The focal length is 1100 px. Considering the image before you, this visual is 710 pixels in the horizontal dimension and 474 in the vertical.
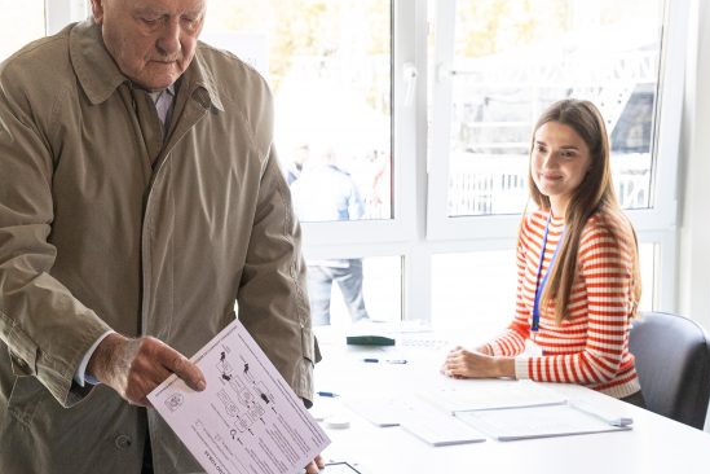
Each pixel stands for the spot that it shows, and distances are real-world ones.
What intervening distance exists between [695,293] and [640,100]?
0.73 metres

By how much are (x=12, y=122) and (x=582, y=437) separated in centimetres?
117

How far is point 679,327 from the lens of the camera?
261 centimetres

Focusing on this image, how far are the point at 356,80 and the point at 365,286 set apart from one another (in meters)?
0.71

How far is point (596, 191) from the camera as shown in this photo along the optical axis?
2601 mm

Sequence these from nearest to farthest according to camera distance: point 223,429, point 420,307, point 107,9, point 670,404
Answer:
1. point 223,429
2. point 107,9
3. point 670,404
4. point 420,307

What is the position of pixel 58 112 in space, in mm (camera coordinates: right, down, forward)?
(-430, -181, 1583)

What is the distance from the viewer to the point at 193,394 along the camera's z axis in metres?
1.32

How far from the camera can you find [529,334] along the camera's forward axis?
9.23 feet

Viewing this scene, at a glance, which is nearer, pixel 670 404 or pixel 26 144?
pixel 26 144

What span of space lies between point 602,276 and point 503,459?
0.71m

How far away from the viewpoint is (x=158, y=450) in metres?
1.67

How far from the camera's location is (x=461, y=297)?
3951mm

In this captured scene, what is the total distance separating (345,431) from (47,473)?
647mm

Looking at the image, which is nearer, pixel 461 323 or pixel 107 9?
pixel 107 9

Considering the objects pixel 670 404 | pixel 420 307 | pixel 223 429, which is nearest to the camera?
pixel 223 429

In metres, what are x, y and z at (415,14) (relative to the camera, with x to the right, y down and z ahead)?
(0.20, -0.74, 3.69)

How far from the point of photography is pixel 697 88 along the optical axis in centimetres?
404

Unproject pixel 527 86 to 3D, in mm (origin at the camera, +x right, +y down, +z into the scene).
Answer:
(597, -524, 3877)

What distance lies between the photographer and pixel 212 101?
1.68 metres

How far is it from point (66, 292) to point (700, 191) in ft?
10.2

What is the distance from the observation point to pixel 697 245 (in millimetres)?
4078

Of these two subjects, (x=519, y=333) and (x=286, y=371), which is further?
(x=519, y=333)
